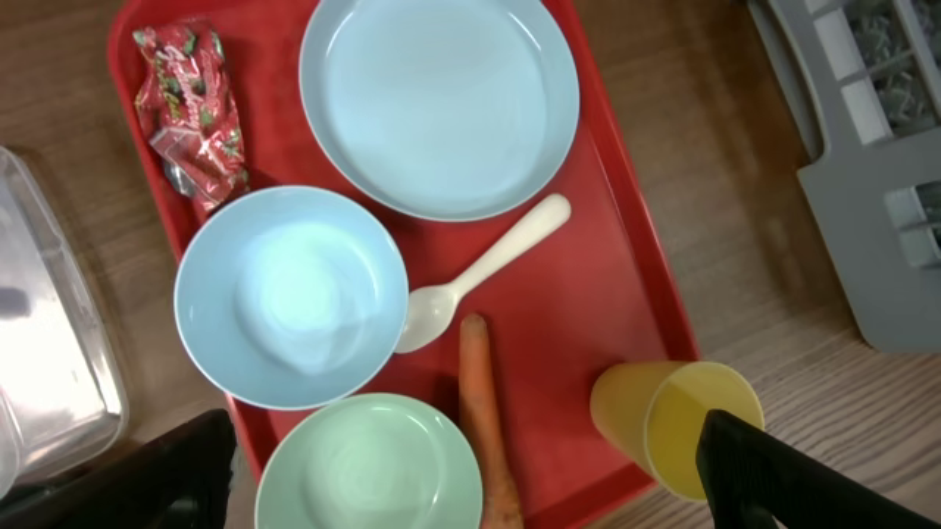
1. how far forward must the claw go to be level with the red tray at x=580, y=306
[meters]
0.221
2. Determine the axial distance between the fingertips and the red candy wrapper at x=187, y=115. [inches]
8.5
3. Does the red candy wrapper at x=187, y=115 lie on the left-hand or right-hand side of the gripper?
left
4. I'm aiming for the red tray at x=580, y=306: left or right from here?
right
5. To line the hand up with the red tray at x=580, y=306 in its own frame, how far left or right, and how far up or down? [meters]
right: 0.077, down: 0.102
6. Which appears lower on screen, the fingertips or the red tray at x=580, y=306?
the fingertips
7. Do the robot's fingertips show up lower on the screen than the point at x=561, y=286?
yes
